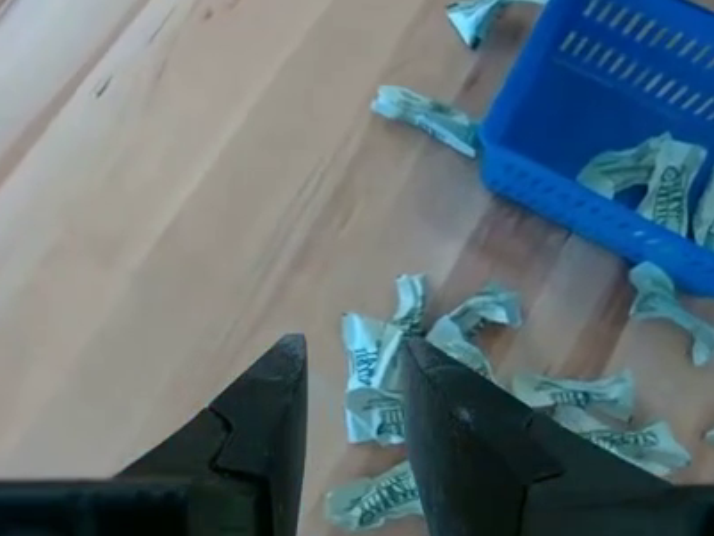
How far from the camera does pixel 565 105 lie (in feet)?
1.041

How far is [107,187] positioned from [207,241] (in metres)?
0.060

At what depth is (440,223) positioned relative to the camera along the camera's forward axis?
29.6 centimetres

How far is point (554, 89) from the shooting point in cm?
31.9

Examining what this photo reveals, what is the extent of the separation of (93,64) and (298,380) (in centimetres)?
28.3

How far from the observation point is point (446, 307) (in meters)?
0.286

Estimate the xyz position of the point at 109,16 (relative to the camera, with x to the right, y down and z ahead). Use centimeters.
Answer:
(-13.8, -14.0, 30.8)

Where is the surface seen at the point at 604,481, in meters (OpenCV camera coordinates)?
(0.025, 0.022, 0.061)

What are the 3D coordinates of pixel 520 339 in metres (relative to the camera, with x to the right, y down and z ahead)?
(0.078, 0.034, 0.285)

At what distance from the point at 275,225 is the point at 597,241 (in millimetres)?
159

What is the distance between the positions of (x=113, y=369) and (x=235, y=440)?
0.747 ft

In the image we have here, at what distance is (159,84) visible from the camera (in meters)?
0.301

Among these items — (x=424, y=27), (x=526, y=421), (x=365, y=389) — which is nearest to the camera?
(x=526, y=421)

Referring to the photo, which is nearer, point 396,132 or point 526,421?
point 526,421

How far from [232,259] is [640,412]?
0.681 feet

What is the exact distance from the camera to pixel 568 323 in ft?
0.946

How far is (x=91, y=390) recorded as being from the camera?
26.4 centimetres

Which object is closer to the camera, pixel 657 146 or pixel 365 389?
pixel 365 389

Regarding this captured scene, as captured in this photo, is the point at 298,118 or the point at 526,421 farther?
the point at 298,118

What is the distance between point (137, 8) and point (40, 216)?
0.422 feet

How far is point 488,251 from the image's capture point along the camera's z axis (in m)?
0.294

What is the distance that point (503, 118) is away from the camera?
0.258 metres

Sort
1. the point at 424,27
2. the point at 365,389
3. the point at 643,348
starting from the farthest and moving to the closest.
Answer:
1. the point at 424,27
2. the point at 643,348
3. the point at 365,389
